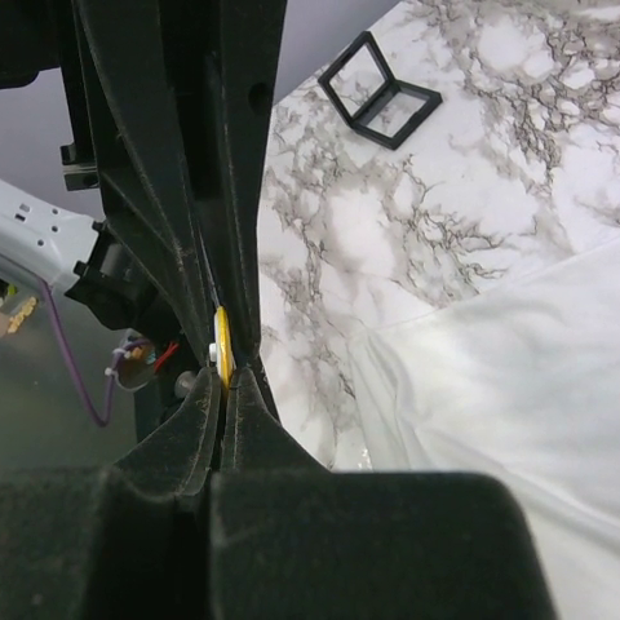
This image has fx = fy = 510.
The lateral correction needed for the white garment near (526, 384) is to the right.
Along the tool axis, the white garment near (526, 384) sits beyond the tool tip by 0.096 m.
